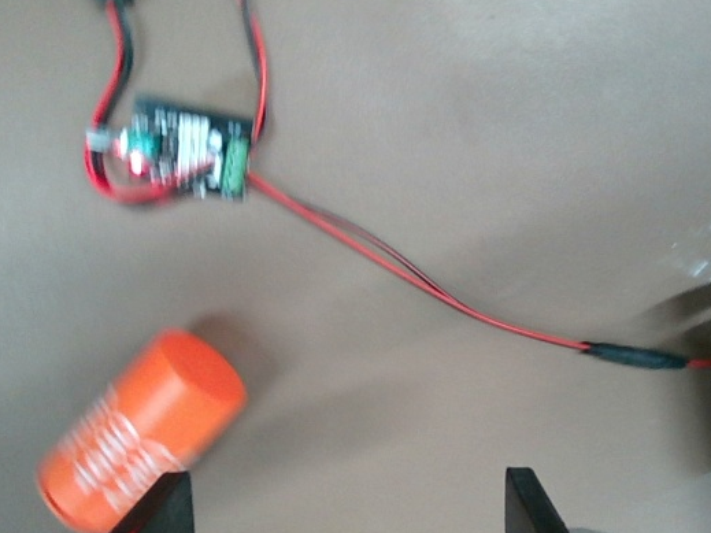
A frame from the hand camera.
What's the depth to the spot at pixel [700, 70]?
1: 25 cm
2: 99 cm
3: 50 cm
1: 25 cm
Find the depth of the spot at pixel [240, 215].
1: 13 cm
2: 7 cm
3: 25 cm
3: 25 cm
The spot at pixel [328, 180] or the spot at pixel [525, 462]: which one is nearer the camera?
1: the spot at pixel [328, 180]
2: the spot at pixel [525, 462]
1: the spot at pixel [328, 180]
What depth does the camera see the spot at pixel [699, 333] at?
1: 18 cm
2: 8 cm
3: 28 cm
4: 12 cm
3: 28 cm
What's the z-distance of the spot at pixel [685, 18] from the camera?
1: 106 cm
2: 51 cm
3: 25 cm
3: 25 cm
